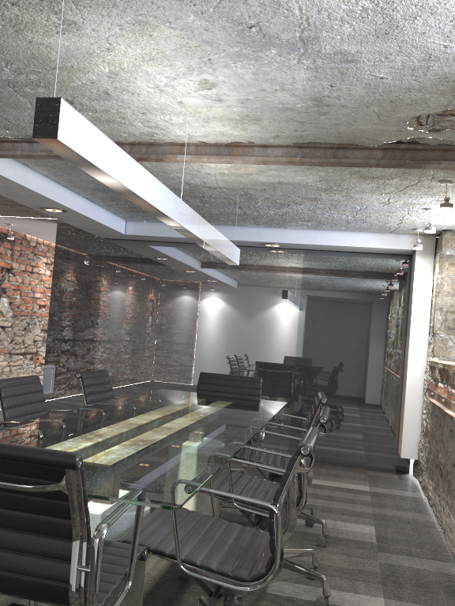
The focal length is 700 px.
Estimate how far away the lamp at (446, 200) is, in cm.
415.0
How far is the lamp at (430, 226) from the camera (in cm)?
499.6
